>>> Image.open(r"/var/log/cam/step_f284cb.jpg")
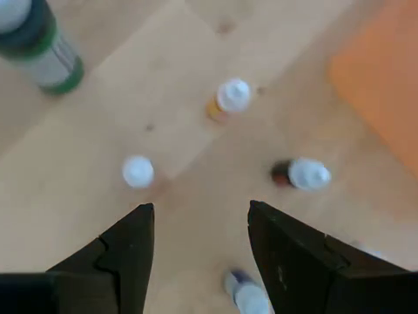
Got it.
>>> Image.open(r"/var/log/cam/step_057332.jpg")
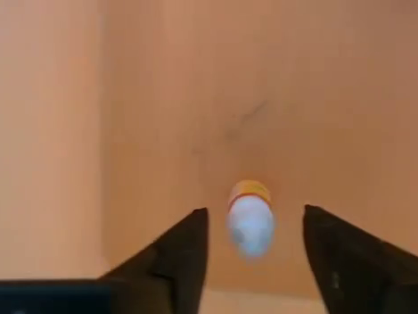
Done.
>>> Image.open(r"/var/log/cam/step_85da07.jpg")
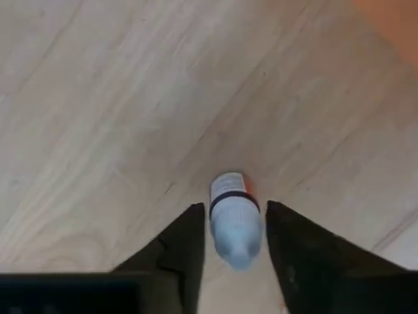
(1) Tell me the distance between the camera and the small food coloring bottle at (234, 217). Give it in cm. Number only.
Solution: 9
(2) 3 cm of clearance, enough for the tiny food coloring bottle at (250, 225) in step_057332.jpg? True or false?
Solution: true
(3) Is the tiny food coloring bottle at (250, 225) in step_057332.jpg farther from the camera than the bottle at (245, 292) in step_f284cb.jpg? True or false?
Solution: false
